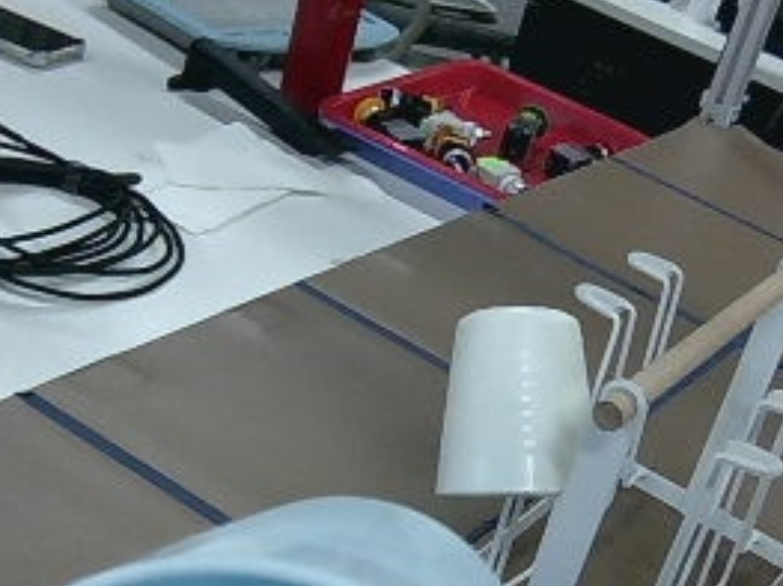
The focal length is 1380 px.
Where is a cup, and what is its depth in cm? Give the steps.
Pixel: (519, 382)
Opposite edges: (513, 307), (513, 492)
Size in the image = 492 - 307 = 185 px
Physical size ≈ 8.4 cm
Distance from the camera = focal length × physical size / size in the image = 1380 × 8.4 / 185 = 62.7 cm
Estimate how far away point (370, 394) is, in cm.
84.5
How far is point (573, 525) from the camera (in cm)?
58.4
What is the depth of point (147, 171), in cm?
119.5
